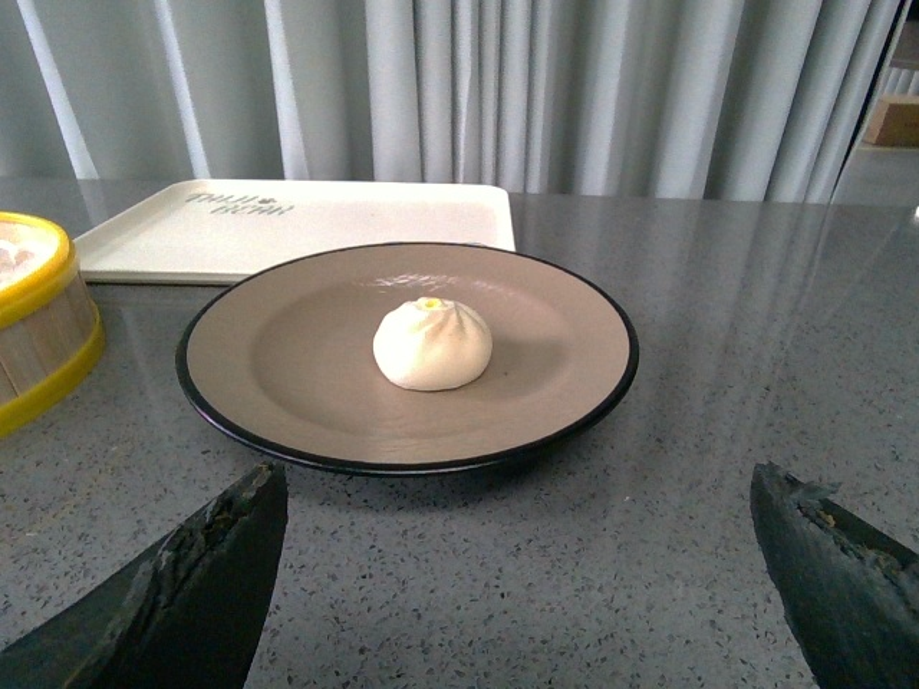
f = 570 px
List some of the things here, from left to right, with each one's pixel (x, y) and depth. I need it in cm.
1. yellow round container: [52, 330], 30.5 cm
2. white rectangular tray: [200, 231], 55.4 cm
3. brown plate: [280, 362], 29.6 cm
4. white curtain: [712, 99], 62.3 cm

